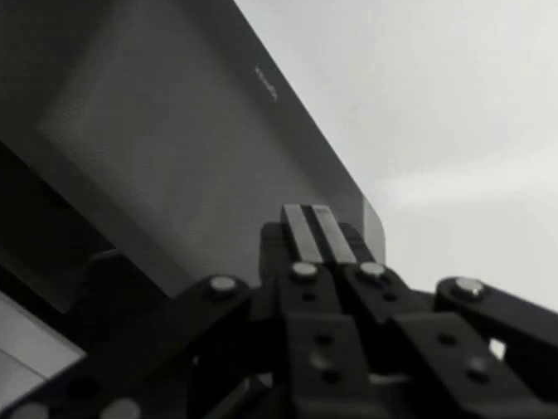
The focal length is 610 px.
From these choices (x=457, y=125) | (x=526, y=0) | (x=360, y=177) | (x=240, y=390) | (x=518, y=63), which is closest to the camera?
(x=240, y=390)

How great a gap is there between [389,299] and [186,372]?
0.045 metres

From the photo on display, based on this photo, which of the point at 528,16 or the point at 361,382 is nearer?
the point at 361,382

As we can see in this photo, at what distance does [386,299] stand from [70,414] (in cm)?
6.6

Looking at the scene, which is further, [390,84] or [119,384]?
[390,84]

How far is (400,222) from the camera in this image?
0.514m

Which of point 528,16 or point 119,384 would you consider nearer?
point 119,384

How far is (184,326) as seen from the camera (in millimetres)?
109

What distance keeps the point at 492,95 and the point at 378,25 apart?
9.0cm

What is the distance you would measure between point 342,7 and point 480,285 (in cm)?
26.8

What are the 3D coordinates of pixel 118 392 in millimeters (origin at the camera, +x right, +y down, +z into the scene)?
(-24, 28, 91)

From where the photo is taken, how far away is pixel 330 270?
13.8cm

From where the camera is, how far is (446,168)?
1.507 feet

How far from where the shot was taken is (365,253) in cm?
15.1

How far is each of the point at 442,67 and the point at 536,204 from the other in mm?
150

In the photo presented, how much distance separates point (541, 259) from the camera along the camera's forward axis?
1.739 ft

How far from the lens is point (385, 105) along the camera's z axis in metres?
0.419

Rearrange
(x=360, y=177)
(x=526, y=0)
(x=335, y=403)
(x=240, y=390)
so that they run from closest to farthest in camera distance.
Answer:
(x=335, y=403)
(x=240, y=390)
(x=526, y=0)
(x=360, y=177)

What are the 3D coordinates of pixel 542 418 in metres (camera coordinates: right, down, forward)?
(0.035, 0.028, 0.088)

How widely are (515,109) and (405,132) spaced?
2.73 inches

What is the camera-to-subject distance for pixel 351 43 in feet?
1.255

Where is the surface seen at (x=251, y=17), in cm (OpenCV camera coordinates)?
(-1.7, -12.0, 37.2)

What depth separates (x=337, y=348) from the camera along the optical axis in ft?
0.331
